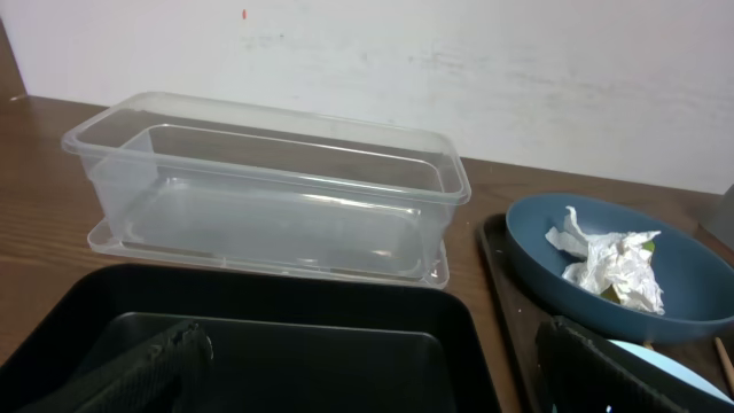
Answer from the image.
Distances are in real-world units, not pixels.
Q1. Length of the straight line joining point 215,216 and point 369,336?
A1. About 16.0 centimetres.

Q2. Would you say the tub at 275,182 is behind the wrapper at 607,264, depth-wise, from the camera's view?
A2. No.

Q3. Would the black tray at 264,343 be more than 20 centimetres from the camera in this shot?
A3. Yes.

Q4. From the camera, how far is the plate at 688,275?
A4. About 36.0 centimetres.

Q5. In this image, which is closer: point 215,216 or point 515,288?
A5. Point 215,216.

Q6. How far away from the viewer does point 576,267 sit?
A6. About 36.5 centimetres.

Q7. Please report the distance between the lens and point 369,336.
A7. About 28.8 centimetres.

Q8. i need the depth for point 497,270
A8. About 37.5 centimetres.

